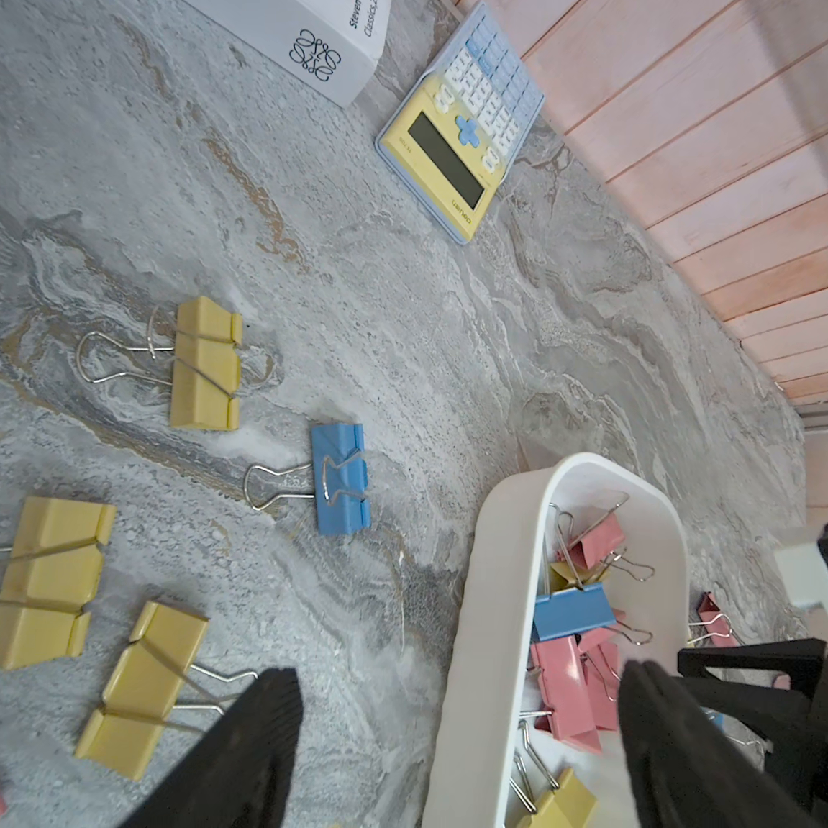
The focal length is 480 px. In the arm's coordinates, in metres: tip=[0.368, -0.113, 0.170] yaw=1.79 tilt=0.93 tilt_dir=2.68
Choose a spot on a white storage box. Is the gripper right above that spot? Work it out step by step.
White storage box: pixel (469, 781)
Going straight down, the gripper lands at: (232, 590)
Gap right in the picture ≈ 0.101 m
Gap up in the picture ≈ -0.086 m
Picture right, in the arm's axes = (cos(yaw), sin(yaw)) = (cos(1.79), sin(1.79)) = (-0.217, 0.976)
Picture up, in the arm's axes = (-sin(yaw), cos(yaw)) = (-0.976, -0.217)
Move = gap right × picture right + gap up × picture up = 0.101 × (-0.217, 0.976) + (-0.086) × (-0.976, -0.217) = (0.062, 0.117) m
Target = tip + move = (0.368, -0.113) + (0.062, 0.117) = (0.430, 0.004) m
Distance to move = √(0.062² + 0.117²) = 0.132 m
Lined up (within 0.02 m)? 0.132 ≥ 0.02, so no
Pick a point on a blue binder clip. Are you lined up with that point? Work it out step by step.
Blue binder clip: pixel (339, 463)
Going straight down, the gripper lands at: (232, 590)
Gap right in the picture ≈ 0.038 m
Gap up in the picture ≈ 0.052 m
Picture right, in the arm's axes = (cos(yaw), sin(yaw)) = (cos(1.79), sin(1.79)) = (-0.217, 0.976)
Picture up, in the arm's axes = (-sin(yaw), cos(yaw)) = (-0.976, -0.217)
Move = gap right × picture right + gap up × picture up = 0.038 × (-0.217, 0.976) + 0.052 × (-0.976, -0.217) = (-0.059, 0.026) m
Target = tip + move = (0.368, -0.113) + (-0.059, 0.026) = (0.309, -0.087) m
Distance to move = √((-0.059)² + 0.026²) = 0.064 m
Lined up (within 0.02 m)? 0.064 ≥ 0.02, so no
